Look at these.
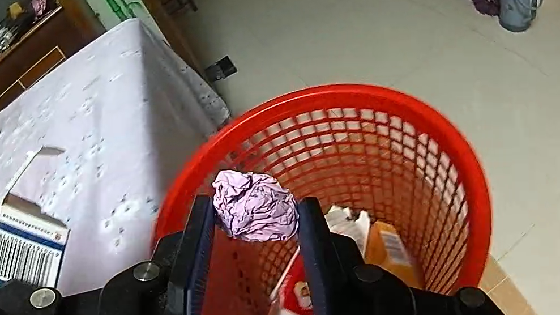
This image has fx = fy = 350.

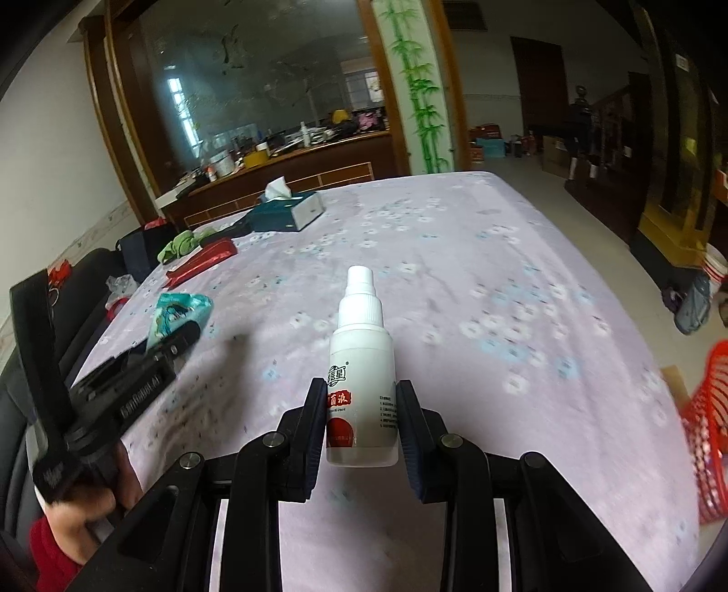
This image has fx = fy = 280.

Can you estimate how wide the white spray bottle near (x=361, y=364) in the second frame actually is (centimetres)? 2.9 centimetres
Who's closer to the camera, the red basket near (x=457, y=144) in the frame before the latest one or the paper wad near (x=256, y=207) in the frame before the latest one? the paper wad
